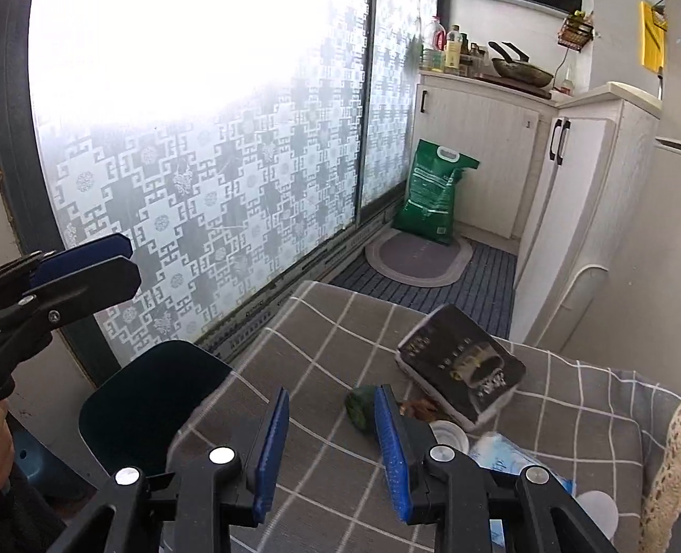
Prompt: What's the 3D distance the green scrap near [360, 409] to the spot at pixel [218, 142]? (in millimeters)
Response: 521 mm.

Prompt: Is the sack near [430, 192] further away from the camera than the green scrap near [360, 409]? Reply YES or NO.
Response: YES.

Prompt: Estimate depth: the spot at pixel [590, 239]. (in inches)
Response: 16.4 in.

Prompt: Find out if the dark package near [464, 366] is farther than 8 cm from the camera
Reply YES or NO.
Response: YES.

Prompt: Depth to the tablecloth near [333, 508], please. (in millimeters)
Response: 125 mm.

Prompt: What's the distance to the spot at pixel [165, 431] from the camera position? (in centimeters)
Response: 46.0 cm.

